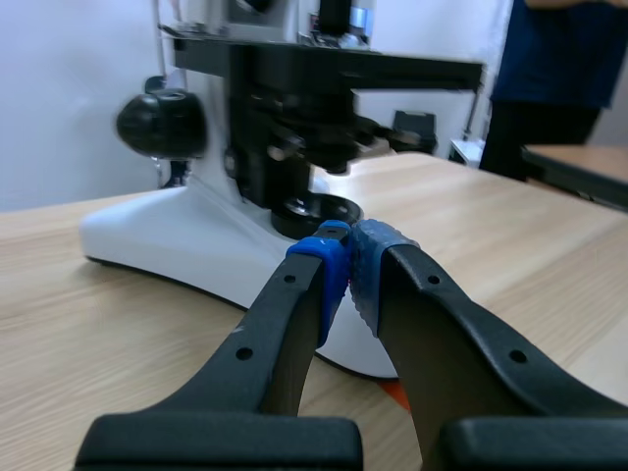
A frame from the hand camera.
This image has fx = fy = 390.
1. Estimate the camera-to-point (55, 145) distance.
Around 115.8cm.
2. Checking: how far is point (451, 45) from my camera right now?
Around 211.6cm.
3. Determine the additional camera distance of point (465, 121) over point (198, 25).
Around 219.4cm.
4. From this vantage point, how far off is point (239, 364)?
Around 6.7cm.
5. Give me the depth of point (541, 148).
Around 100.6cm.
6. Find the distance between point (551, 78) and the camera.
Around 112.0cm.
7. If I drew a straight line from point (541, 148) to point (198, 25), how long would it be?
Around 102.7cm.
